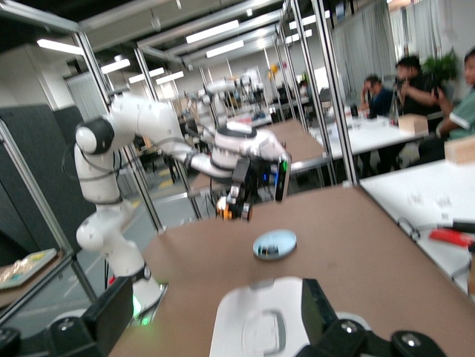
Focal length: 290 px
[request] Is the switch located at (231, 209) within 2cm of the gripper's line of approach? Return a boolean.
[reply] False
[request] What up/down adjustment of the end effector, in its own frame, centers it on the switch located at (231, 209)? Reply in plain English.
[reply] The up/down offset of the switch located at (231, 209) from the tool axis, in the gripper frame, is 5.1cm down.
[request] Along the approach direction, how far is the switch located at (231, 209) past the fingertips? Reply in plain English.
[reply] Along where the gripper points, the separation between its tips and the switch located at (231, 209) is 42.5cm.
